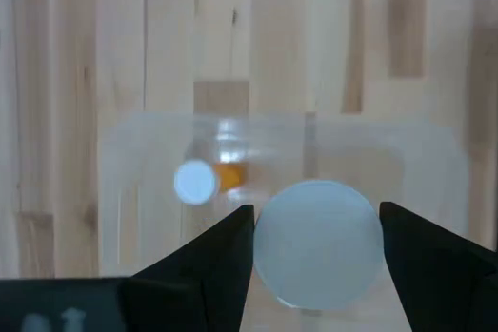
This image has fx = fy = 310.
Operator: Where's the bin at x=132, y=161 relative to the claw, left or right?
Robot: Left.
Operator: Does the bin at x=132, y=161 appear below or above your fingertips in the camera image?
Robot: Above.
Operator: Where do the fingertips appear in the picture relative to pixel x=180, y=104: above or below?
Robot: Below.
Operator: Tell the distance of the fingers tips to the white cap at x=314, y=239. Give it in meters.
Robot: Around 0.009 meters.
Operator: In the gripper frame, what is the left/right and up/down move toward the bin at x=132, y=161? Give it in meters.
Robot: 0.140 meters left; 0.030 meters down.
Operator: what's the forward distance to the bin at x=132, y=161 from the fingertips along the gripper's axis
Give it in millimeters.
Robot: Around 144 millimeters.
